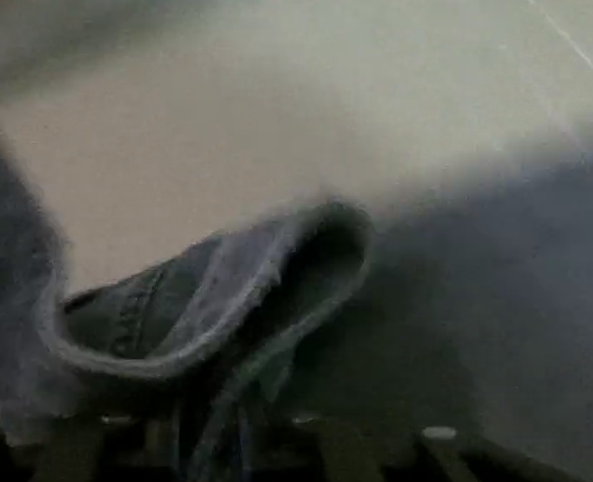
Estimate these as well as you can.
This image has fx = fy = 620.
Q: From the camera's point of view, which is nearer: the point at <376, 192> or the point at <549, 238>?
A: the point at <549, 238>
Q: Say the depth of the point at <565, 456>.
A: ~19 cm
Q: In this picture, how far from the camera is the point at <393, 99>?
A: ~32 cm
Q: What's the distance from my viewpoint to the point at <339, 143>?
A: ~31 cm
